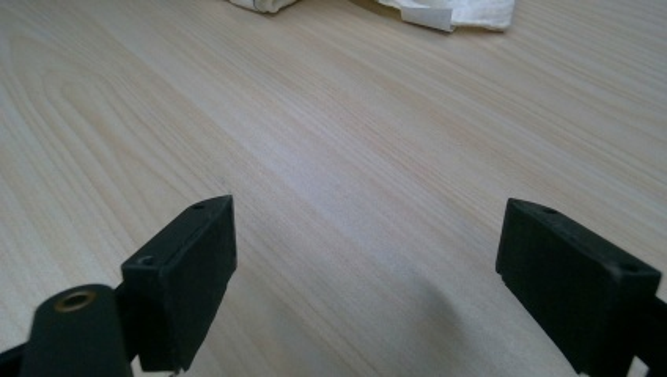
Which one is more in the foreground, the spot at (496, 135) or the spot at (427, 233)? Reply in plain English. The spot at (427, 233), I think.
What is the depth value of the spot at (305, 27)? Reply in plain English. That's 199 millimeters.
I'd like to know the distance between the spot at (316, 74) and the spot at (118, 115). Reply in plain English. The distance is about 97 millimeters.
